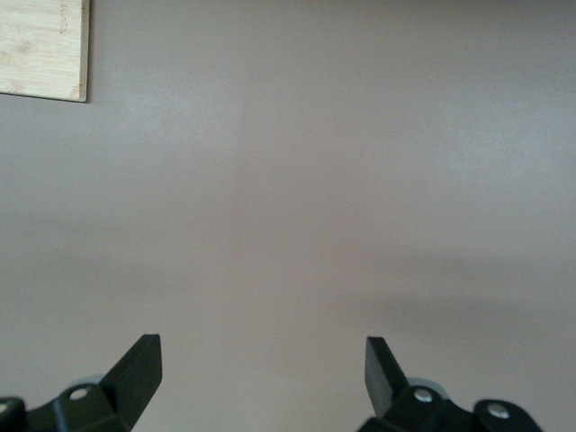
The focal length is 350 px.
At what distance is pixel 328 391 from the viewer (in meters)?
0.574

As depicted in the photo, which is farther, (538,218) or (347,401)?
(347,401)

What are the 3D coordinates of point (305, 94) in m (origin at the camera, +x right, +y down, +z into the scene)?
(0.022, -0.179, 0.506)

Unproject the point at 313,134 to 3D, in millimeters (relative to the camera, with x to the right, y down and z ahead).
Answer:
(34, -122, 513)

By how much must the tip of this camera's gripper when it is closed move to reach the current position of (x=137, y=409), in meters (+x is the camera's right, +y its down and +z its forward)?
(-0.044, 0.009, -0.039)

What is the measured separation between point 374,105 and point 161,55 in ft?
1.053

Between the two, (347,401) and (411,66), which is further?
(347,401)

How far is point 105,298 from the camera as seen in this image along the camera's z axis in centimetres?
57.1

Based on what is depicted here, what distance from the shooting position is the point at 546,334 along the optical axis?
53.9cm

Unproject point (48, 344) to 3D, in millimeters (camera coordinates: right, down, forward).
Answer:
(-414, 217, 589)

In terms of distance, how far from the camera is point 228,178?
0.530m

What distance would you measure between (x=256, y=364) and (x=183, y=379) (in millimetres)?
131

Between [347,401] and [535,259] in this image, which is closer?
[535,259]

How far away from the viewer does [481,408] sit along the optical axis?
96 mm

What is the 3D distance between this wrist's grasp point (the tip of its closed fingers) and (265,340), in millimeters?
428

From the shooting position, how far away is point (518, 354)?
1.793ft

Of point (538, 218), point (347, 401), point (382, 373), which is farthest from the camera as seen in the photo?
point (347, 401)

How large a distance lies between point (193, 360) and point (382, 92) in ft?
1.701

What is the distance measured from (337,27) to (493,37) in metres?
0.217

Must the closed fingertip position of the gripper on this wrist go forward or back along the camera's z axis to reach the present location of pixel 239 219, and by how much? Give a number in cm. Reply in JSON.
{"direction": "forward", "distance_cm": 37.5}

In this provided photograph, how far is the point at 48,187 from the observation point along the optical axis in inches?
21.58

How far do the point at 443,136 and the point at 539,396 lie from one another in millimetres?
446

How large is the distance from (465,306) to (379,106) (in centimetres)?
33.5

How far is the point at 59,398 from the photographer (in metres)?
0.107

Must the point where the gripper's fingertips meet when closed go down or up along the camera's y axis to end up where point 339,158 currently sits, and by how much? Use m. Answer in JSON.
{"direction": "up", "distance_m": 0.147}

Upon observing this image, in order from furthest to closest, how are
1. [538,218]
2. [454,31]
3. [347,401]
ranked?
[347,401], [538,218], [454,31]

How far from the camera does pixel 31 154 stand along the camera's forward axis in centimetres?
54.2
